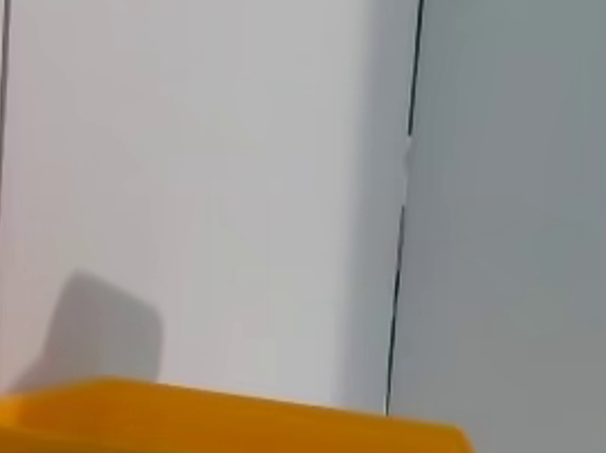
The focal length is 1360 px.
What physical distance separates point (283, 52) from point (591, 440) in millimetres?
320

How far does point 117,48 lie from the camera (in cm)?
64.5

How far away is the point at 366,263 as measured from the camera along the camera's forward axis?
0.892m

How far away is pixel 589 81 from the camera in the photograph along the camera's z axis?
0.877 meters

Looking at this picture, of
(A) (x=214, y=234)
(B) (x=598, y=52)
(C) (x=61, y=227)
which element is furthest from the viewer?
(B) (x=598, y=52)

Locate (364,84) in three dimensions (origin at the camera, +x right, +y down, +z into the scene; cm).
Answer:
(3.9, -9.0, 86.7)

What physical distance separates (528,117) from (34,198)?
0.398 m

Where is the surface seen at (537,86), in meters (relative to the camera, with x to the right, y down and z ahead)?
(0.151, -0.090, 0.892)

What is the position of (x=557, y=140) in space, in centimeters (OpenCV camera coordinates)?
(16.4, -5.5, 88.5)

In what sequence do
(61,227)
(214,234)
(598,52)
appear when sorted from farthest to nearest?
(598,52), (214,234), (61,227)

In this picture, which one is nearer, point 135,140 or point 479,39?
point 135,140

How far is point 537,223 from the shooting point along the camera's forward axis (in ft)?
2.920

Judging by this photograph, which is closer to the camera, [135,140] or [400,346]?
[135,140]

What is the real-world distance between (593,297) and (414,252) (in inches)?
4.96

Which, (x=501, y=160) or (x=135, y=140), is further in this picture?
(x=501, y=160)

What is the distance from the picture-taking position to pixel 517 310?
2.938ft

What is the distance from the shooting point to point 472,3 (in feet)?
2.995

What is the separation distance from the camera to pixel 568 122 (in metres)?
0.882

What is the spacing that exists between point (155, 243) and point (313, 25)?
0.627ft

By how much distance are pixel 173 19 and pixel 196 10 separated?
0.068 ft

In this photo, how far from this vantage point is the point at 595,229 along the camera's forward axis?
0.873 m

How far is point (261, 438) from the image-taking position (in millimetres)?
608

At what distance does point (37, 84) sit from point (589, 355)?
43.2cm
